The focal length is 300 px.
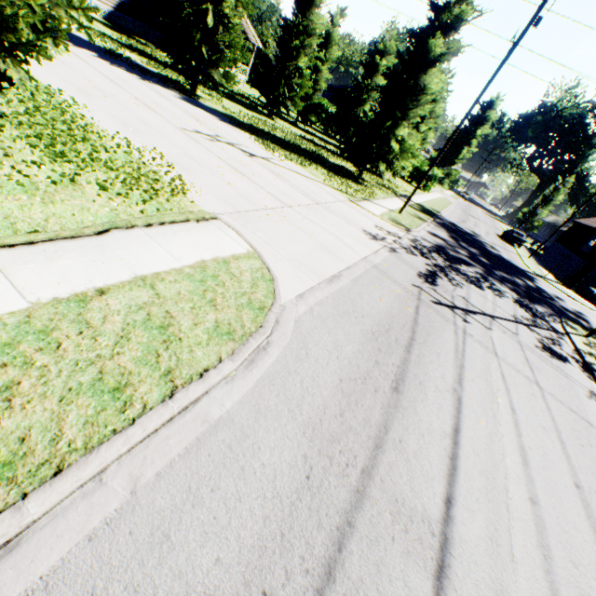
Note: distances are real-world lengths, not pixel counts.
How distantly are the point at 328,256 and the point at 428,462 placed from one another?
5.68 m

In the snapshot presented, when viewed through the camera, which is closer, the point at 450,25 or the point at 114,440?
the point at 114,440

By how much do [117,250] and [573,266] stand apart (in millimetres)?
46213

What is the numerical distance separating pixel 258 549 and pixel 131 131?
11.2 meters

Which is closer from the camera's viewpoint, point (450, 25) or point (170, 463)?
point (170, 463)

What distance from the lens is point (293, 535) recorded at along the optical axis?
9.95 ft

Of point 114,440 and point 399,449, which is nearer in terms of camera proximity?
point 114,440

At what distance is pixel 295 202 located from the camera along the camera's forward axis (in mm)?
11344

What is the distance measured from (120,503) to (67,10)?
9.17m

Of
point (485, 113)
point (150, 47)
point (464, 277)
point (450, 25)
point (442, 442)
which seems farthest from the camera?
point (485, 113)

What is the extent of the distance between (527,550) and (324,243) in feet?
25.2

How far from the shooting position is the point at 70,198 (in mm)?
5516

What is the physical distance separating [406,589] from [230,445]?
2.35m

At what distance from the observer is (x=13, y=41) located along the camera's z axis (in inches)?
209

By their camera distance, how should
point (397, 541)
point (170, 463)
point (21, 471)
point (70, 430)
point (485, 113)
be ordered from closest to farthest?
1. point (21, 471)
2. point (70, 430)
3. point (170, 463)
4. point (397, 541)
5. point (485, 113)

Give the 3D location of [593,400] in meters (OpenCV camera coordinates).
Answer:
(9.45, 3.29, 9.52)

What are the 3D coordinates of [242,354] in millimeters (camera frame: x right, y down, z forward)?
(-816, 829, 4387)

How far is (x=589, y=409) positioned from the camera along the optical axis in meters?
8.84

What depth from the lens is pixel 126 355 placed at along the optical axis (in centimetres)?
358

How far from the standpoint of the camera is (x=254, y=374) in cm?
435

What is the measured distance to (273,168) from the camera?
542 inches

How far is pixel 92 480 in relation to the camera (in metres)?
2.67

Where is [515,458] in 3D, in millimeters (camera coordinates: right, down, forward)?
(4025, 2973, 5516)
